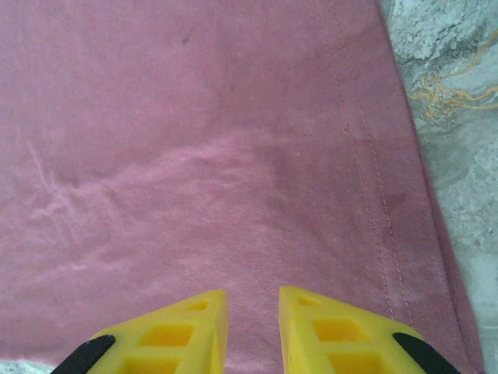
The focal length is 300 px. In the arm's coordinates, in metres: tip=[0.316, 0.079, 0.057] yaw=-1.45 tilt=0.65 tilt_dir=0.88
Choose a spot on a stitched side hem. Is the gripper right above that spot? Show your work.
Stitched side hem: at (389, 219)
Spot straight below the gripper: (297, 270)
Error right in the image: about 0.037 m
Error up in the image: about 0.023 m
Image right, in the arm's axes = (cos(yaw), sin(yaw)) = (cos(-1.45), sin(-1.45)) = (0.121, -0.993)
Image up, in the arm's axes = (-sin(yaw), cos(yaw)) = (0.993, 0.121)
Move = error right * image right + error up * image up = 0.037 * (0.121, -0.993) + 0.023 * (0.993, 0.121) = (0.027, -0.034) m
Target = tip + move = (0.316, 0.079) + (0.027, -0.034) = (0.343, 0.045) m
Distance to move = sqrt(0.027^2 + (-0.034)^2) = 0.043 m
Lined up (within 0.02 m)? 0.043 >= 0.02, so no
